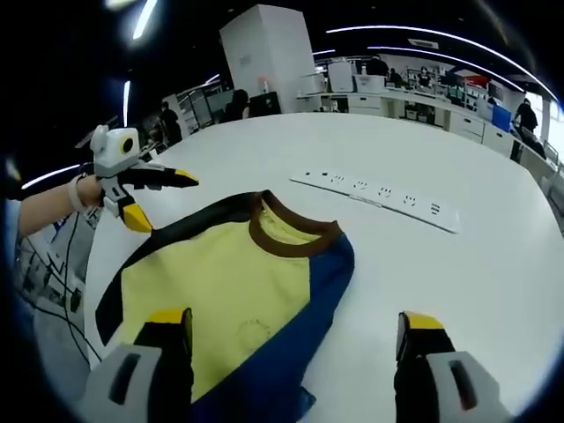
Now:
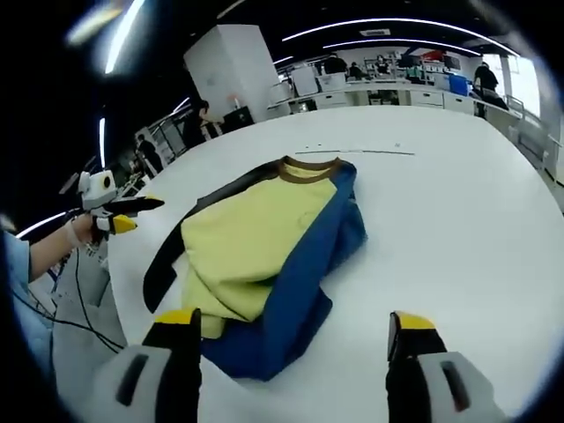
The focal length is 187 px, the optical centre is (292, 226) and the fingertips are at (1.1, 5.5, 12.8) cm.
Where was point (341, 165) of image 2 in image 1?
[334, 240]
